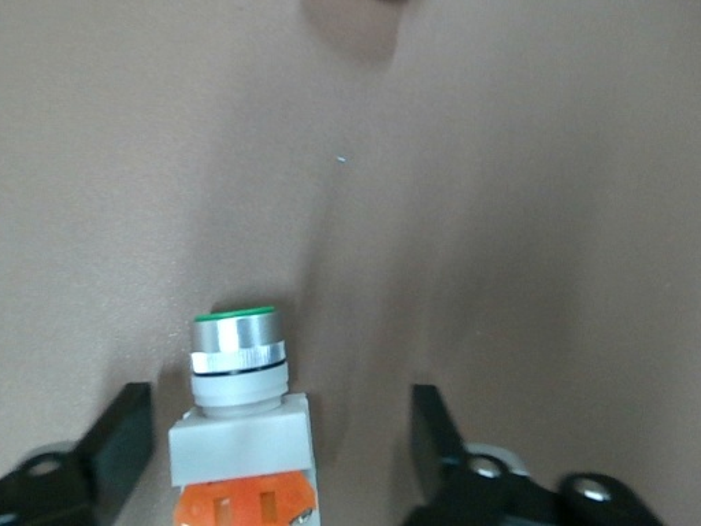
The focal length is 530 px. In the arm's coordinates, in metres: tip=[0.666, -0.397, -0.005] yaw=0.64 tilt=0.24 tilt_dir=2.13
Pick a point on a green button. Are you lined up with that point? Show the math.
Green button: at (237, 378)
Spot straight below the gripper: (281, 403)
Error right in the image ≈ -0.011 m
Error up in the image ≈ 0.011 m
Image right, in the arm's axes = (cos(yaw), sin(yaw)) = (cos(0.64), sin(0.64)) = (0.802, 0.597)
Image up, in the arm's axes = (-sin(yaw), cos(yaw)) = (-0.597, 0.802)
Move = error right × image right + error up × image up = -0.011 × (0.802, 0.597) + 0.011 × (-0.597, 0.802) = (-0.015, 0.002) m
New position = tip + move = (0.666, -0.397) + (-0.015, 0.002) = (0.651, -0.395) m
Distance to move = √((-0.015)² + 0.002²) = 0.015 m
Lined up (within 0.02 m)? 0.015 < 0.02, so yes
